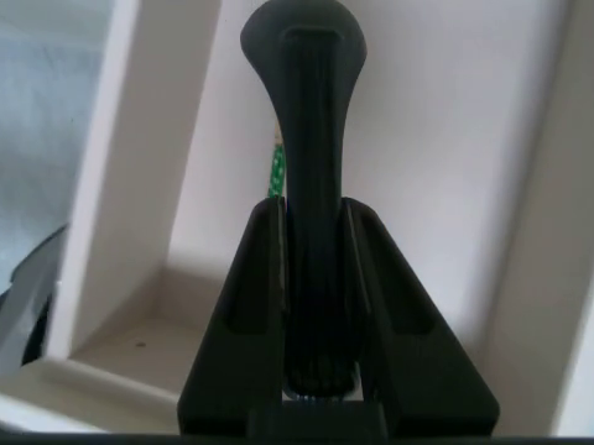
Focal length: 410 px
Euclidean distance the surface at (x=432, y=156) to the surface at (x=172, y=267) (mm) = 288
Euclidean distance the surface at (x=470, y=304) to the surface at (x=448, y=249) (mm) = 58
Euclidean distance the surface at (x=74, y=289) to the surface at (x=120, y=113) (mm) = 132
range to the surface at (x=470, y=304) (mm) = 395
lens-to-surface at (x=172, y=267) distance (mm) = 421
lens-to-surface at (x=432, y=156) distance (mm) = 396
